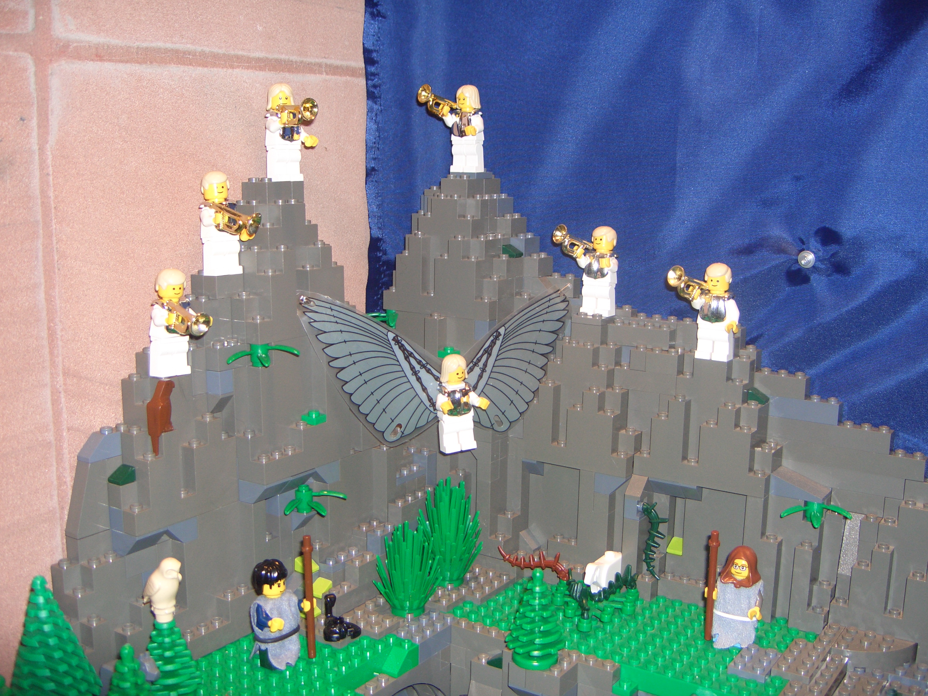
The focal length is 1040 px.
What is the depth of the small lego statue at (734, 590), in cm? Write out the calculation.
Opposite edges: (739, 545), (736, 646)
Actual span ≈ 4.2 cm
Span in pixels = √((739 - 736)² + (646 - 545)²) = 101 px
Depth = focal length · actual span / span in pixels = 1040 · 4.2 / 101 = 43.2 cm
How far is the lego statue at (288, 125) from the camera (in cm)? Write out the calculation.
Opposite edges: (288, 84), (290, 180)
Actual span ≈ 4.2 cm
Span in pixels = √((290 - 288)² + (180 - 84)²) = 96 px
Depth = focal length · actual span / span in pixels = 1040 · 4.2 / 96 = 45.5 cm
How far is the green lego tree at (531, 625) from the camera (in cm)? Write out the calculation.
Opposite edges: (547, 585), (516, 665)
Actual span ≈ 3.5 cm
Span in pixels = √((547 - 516)² + (665 - 585)²) = 86 px
Depth = focal length · actual span / span in pixels = 1040 · 3.5 / 86 = 42.3 cm
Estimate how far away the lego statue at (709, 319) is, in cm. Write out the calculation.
Opposite edges: (708, 266), (726, 361)
Actual span ≈ 4.2 cm
Span in pixels = √((726 - 708)² + (361 - 266)²) = 97 px
Depth = focal length · actual span / span in pixels = 1040 · 4.2 / 97 = 45.0 cm
